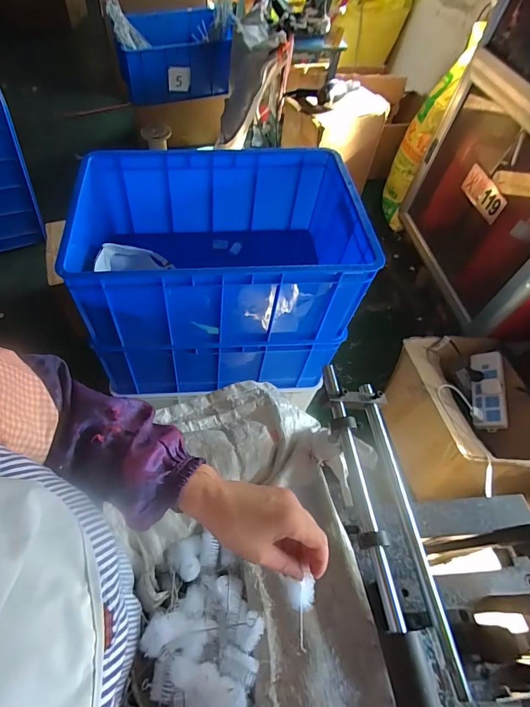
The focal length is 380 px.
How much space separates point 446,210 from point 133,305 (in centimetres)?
143.4

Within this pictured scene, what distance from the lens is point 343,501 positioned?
58.8 cm

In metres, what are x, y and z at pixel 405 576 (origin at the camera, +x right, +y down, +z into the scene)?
(0.177, 0.290, 0.548)

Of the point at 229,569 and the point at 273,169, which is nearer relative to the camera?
the point at 229,569

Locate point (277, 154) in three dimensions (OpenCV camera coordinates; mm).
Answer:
(22, -498, 949)

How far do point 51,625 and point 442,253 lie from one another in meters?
1.811

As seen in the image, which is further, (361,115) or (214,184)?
(361,115)

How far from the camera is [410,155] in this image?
1.879 metres

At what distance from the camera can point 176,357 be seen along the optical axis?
36.40 inches

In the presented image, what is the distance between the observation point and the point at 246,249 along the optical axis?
1.171m

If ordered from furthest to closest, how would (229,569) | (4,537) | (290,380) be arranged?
(290,380) → (229,569) → (4,537)

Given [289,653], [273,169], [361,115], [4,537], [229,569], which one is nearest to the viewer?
[4,537]

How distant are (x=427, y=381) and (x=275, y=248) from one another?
0.604 m

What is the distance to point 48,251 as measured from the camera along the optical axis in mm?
1292

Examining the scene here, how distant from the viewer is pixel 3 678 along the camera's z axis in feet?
0.535

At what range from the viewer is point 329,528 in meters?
0.542

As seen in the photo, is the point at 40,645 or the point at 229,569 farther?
the point at 229,569

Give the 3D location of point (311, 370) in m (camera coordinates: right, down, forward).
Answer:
(0.121, 0.044, 1.142)

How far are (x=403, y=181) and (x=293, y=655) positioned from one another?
2.044 meters

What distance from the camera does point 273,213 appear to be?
110.4cm

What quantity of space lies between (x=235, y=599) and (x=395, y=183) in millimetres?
2060

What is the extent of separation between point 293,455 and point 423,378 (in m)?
0.741

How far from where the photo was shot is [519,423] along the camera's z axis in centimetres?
118.3
